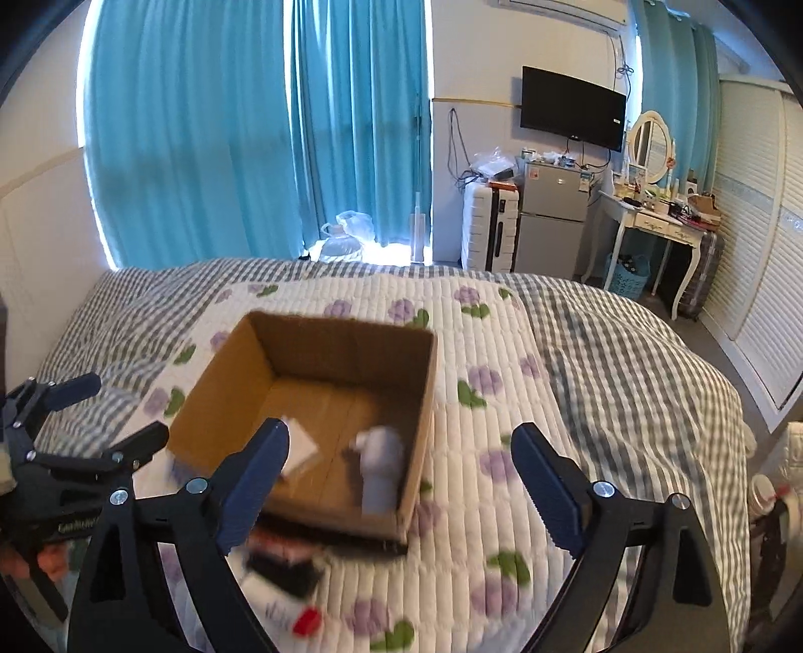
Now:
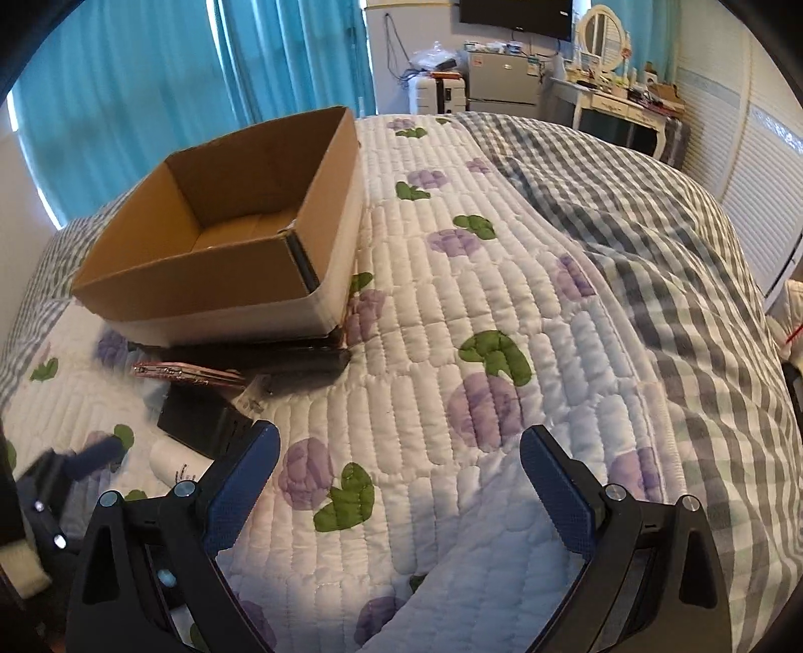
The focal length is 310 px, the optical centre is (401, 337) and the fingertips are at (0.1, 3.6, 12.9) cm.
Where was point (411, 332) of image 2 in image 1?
[457, 543]
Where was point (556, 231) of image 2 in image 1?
[579, 453]
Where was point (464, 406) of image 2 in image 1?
[483, 594]
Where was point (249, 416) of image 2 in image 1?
[322, 568]
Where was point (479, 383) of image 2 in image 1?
[495, 581]
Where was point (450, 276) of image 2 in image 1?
[492, 503]
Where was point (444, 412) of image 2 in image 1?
[469, 596]
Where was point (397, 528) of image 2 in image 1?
out of view
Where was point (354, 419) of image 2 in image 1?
[407, 592]
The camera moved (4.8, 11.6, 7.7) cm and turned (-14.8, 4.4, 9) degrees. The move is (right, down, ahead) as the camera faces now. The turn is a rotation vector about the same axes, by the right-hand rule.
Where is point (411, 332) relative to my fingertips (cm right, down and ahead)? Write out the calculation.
Match in image 1: (457, 543)
Lens distortion: too large to triangulate
Depth ≈ 20.2 cm
Right of the camera = (x − centre x) × depth / focal length = (411 − 401) × 20.2 / 310 = 0.7 cm
Down from the camera = (y − centre y) × depth / focal length = (332 − 337) × 20.2 / 310 = -0.3 cm
Offset = (right, down, depth) − fingertips = (0.7, -0.3, 20.2) − (0.1, 3.6, 12.9) = (0.6, -3.9, 7.3) cm
Between the fingers? no
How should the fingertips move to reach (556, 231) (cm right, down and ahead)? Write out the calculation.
Match in image 1: (579, 453)
Lens distortion: too large to triangulate
Depth ≈ 21.6 cm
Right of the camera ≈ 12.4 cm
Down from the camera ≈ -8.5 cm
Offset = (right, down, depth) − fingertips = (12.4, -8.5, 21.6) − (0.1, 3.6, 12.9) = (12.3, -12.1, 8.7) cm
Between the fingers? no
